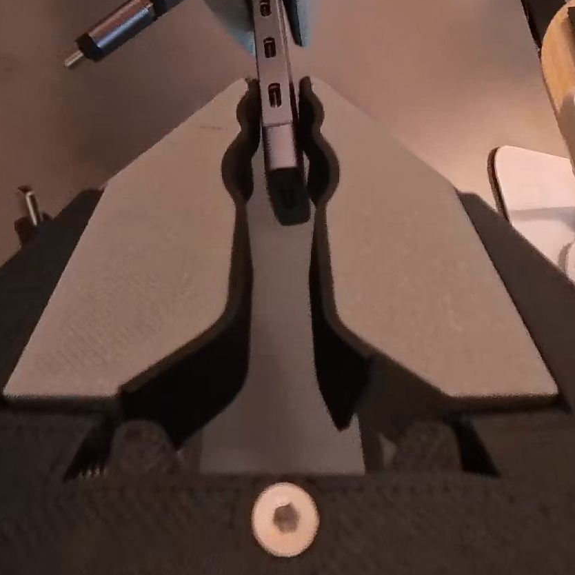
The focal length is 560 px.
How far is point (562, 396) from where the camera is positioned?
0.071m

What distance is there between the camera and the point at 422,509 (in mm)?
58

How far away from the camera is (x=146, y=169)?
0.098 metres

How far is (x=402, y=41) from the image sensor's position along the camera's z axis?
35.0 centimetres

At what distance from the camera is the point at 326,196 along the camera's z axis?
0.100 metres

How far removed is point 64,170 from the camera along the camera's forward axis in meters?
0.197

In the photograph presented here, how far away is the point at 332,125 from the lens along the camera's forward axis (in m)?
0.108

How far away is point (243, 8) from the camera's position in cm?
15.7

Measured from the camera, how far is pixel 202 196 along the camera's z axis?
0.093m
